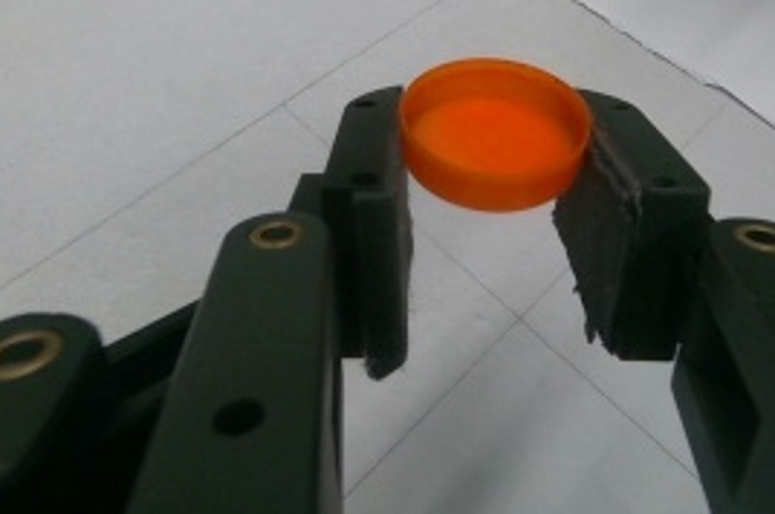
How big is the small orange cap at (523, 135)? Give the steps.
Real size ≈ 3.1 cm
Endpoints: (403, 135), (591, 135)
Size in the image = 591 − 403 = 188 px
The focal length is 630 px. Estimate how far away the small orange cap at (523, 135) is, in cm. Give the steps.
Depth = focal length × real size ÷ size in the image = 630 × 3.1 ÷ 188 = 10.4 cm
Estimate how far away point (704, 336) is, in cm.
8.0
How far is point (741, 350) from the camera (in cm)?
6.8
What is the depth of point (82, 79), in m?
0.184
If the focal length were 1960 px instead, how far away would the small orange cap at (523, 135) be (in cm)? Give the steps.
Depth = focal length × real size ÷ size in the image = 1960 × 3.1 ÷ 188 = 32.3 cm
